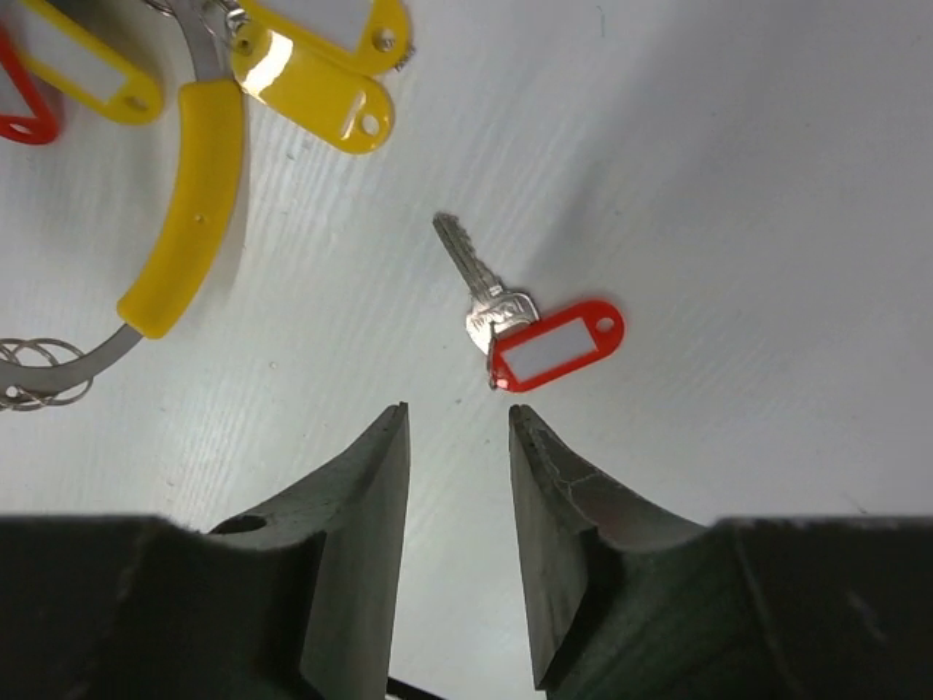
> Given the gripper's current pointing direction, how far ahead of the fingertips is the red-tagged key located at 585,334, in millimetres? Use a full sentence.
Ignoring sideways offset, the red-tagged key located at 585,334 is ahead of the fingertips along the tool axis by 44 mm.
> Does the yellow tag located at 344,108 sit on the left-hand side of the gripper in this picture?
yes
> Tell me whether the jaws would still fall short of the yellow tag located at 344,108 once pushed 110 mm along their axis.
no
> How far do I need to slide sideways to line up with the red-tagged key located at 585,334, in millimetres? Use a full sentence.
With respect to the gripper tips, the lateral displacement of the red-tagged key located at 585,334 is 42 mm to the right.
